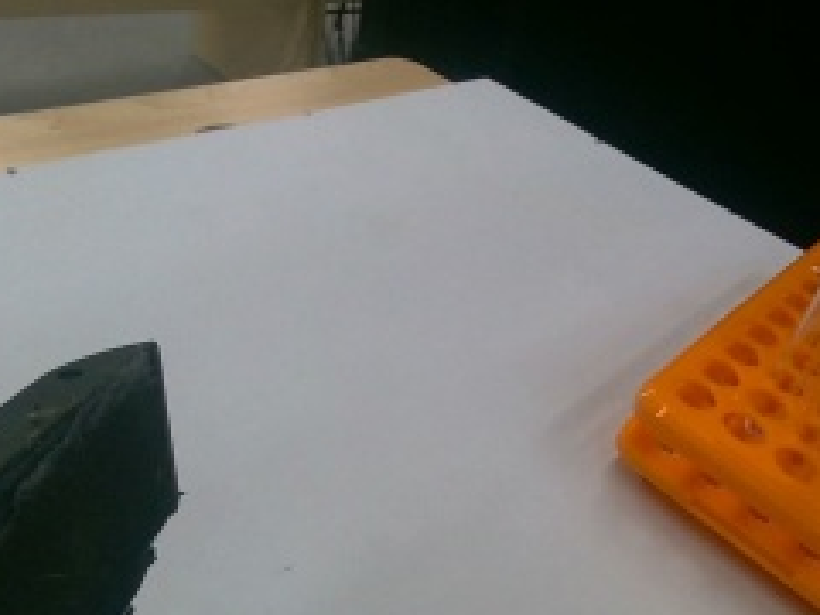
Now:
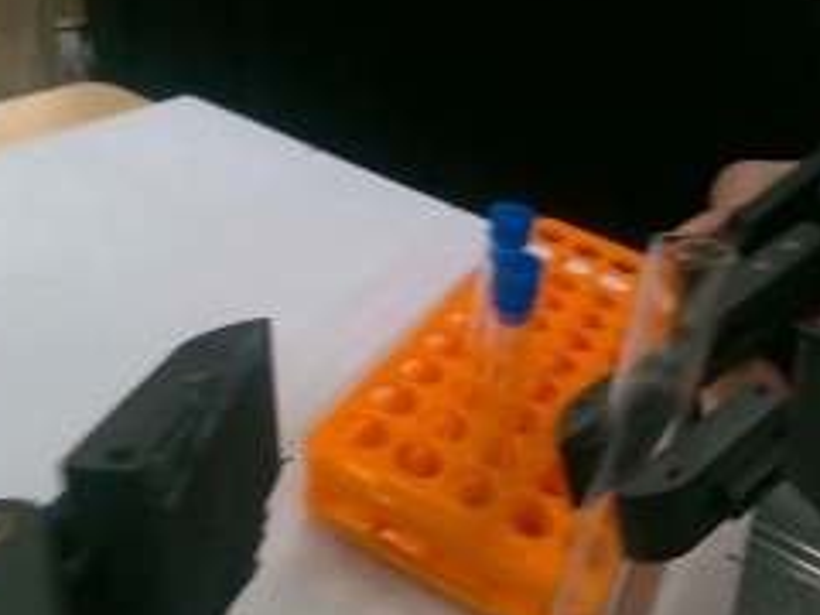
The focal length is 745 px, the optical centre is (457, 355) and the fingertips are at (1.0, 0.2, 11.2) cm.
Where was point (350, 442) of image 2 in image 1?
[680, 399]
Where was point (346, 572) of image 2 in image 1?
[649, 519]
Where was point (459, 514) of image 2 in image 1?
[786, 483]
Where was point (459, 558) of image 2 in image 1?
[778, 525]
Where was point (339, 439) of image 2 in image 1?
[670, 394]
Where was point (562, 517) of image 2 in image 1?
out of view
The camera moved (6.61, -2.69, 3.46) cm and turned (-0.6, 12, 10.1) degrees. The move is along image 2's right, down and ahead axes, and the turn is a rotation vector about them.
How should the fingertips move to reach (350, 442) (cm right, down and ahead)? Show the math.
Match in image 1: (680, 399)
Lens distortion: small
Without the rotation = (680, 399) rotated by (0.6, -12, -10.1) degrees = (522, 365)
Disparity in x = 522 - 350 = 172 px
Pixels from centre = 522 - 457 = 65 px
Depth = (focal length · move right - pixels from centre · move ahead) / disparity = (745 · 6.61 - 65 · 3.46) / 172 = (4924.45 - 224.9) / 172 = 4699.55 / 172 = 27.3 cm
Right of the camera = (x - centre x) · depth / focal length = (350 - 457) · 27.3 / 745 = -3.9 cm
Down from the camera = (y - centre y) · depth / focal length = (442 - 355) · 27.3 / 745 = 3.2 cm
From the fingertips = (right, down, depth) - fingertips = (-3.9, 3.2, 27.3) - (1.0, 0.2, 11.2) = (-4.9, 3.0, 16.1) cm
Would closing now pinch that exact spot? no
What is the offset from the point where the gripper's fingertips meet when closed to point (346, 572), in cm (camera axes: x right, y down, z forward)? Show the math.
Match in image 1: (649, 519)
Lens distortion: small
Without the rotation = (649, 519) rotated by (0.6, -12, -10.1) degrees = (513, 484)
Disparity in x = 513 - 346 = 167 px
Pixels from centre = 513 - 457 = 56 px
Depth = (focal length · move right - pixels from centre · move ahead) / disparity = (745 · 6.61 - 56 · 3.46) / 167 = (4924.45 - 193.76) / 167 = 4730.69 / 167 = 28.3 cm
Right of the camera = (x - centre x) · depth / focal length = (346 - 457) · 28.3 / 745 = -4.2 cm
Down from the camera = (y - centre y) · depth / focal length = (572 - 355) · 28.3 / 745 = 8.2 cm
From the fingertips = (right, down, depth) - fingertips = (-4.2, 8.2, 28.3) - (1.0, 0.2, 11.2) = (-5.2, 8.0, 17.1) cm
Would closing now pinch that exact spot? no
